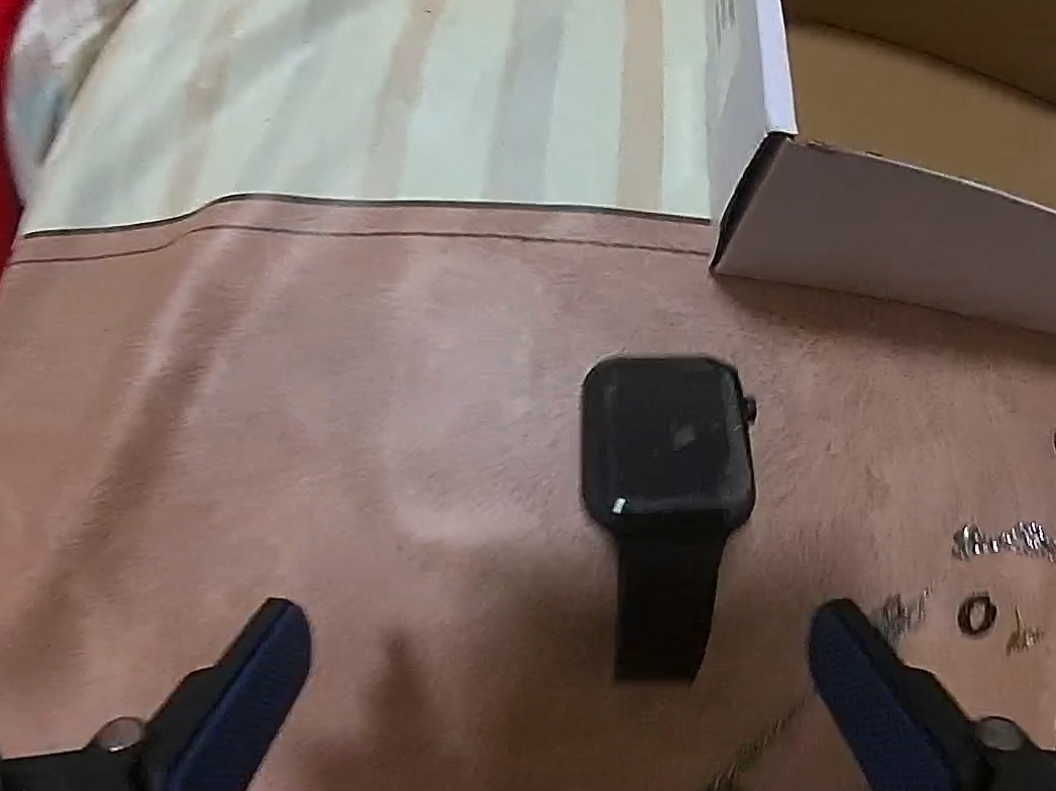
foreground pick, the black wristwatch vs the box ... The black wristwatch.
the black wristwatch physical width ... 0.029 m.
